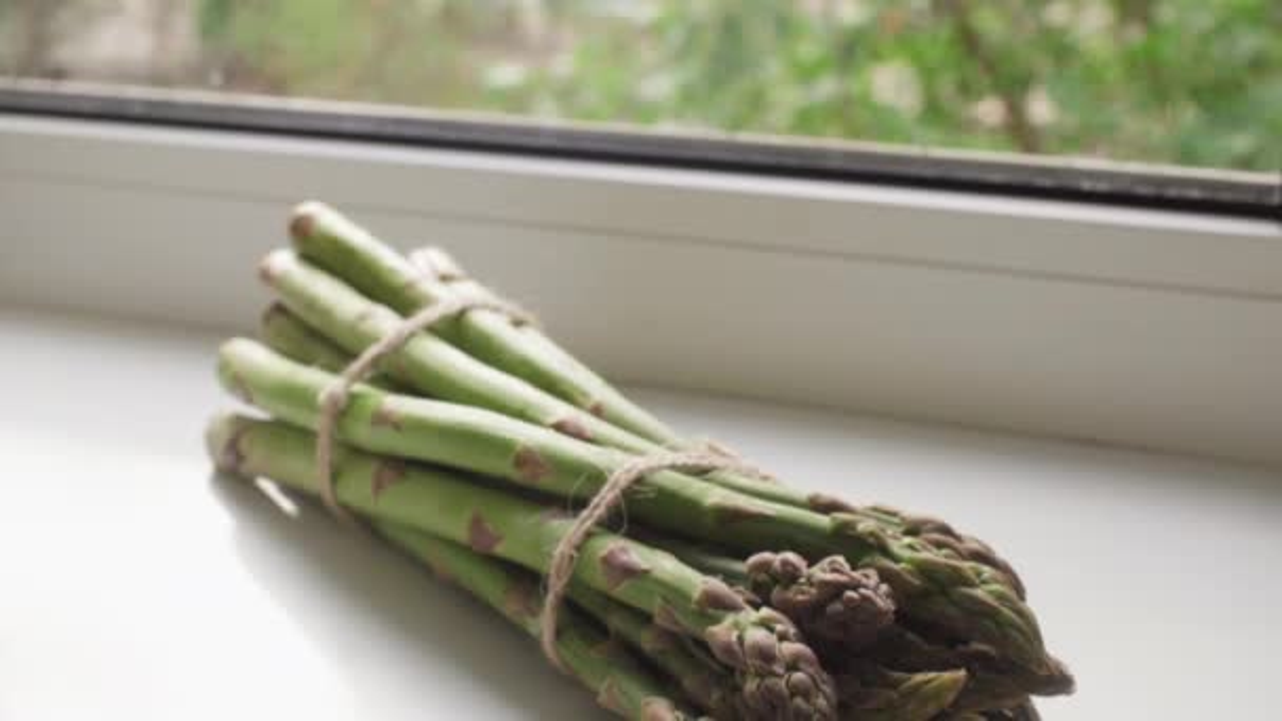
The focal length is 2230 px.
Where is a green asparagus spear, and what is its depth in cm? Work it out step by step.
Position in the image: (650, 498)
Endpoints: (220, 359), (1036, 625)
Span in pixels = √((1036 − 220)² + (625 − 359)²) = 858 px
True span ≈ 19.0 cm
Depth = focal length × true span ÷ span in pixels = 2230 × 19.0 ÷ 858 = 49.4 cm
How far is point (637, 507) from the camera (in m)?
0.496
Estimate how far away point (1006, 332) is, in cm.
63.9
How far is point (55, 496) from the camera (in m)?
0.599
